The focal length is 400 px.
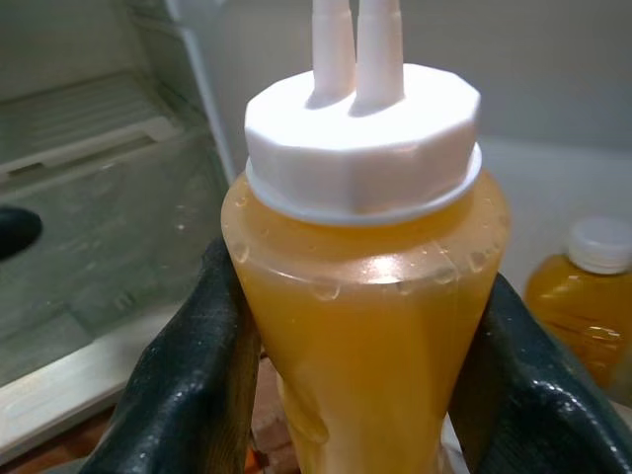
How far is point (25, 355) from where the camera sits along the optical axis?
0.485m

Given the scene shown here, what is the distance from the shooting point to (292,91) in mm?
66

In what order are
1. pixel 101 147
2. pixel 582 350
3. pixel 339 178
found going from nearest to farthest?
pixel 339 178, pixel 582 350, pixel 101 147

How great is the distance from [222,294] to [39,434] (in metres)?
0.531

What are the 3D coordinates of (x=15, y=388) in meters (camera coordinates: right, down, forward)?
(-0.368, 0.190, 0.481)

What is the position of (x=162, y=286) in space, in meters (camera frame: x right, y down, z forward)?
(-0.211, 0.073, 0.543)

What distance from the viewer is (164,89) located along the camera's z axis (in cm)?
57.1

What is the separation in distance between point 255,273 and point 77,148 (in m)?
0.465

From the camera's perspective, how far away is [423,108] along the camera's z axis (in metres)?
0.059

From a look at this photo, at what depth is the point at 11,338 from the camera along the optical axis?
1.539 feet

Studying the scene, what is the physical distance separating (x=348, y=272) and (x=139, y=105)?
0.538 m

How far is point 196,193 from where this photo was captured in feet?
1.645

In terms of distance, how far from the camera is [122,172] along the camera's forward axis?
443 millimetres

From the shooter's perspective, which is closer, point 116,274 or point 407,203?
point 407,203

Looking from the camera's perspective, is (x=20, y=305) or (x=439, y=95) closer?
(x=439, y=95)

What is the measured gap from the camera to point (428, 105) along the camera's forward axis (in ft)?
0.196

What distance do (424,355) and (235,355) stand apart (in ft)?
0.096

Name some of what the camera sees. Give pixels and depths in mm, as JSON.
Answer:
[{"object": "white-capped bottle", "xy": [582, 295], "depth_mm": 201}]
